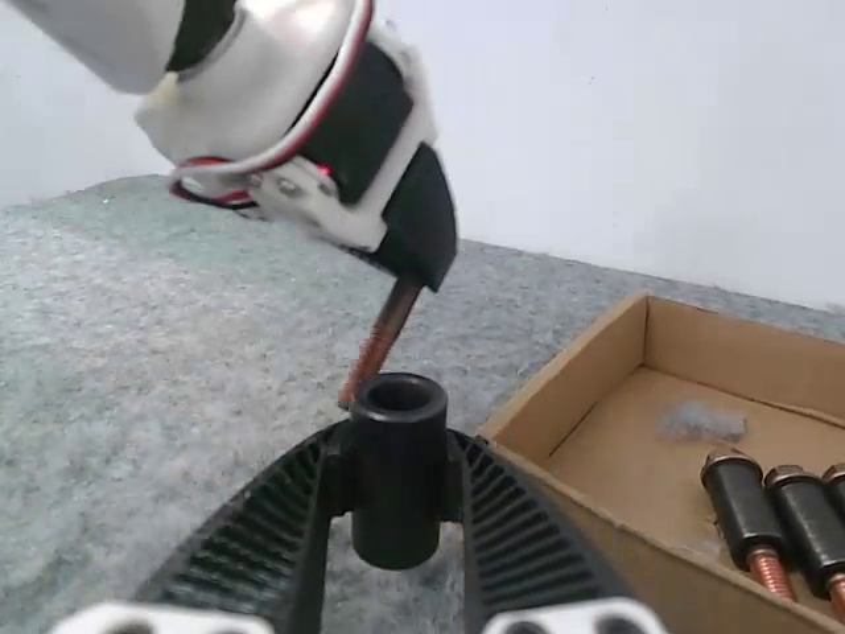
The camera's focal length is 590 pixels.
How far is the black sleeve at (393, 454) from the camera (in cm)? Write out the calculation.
True size ~ 3.7 cm
Edges: (391, 372), (398, 569)
Size in the image = sqrt((398 - 391)**2 + (569 - 372)**2) = 197 px
Depth = focal length * true size / size in the image = 590 * 3.7 / 197 = 11.1 cm
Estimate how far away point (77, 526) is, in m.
0.205
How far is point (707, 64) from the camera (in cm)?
36.8
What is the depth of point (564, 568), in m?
0.083
